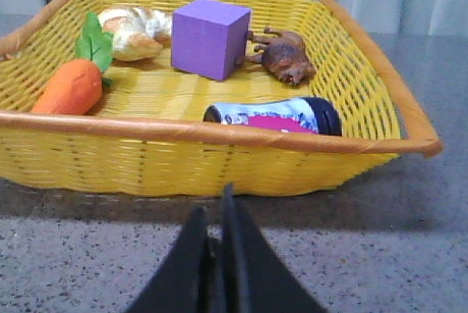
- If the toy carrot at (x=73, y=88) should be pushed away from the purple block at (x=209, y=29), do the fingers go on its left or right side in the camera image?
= right
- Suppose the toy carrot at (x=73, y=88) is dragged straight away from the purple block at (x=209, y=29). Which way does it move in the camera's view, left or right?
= left
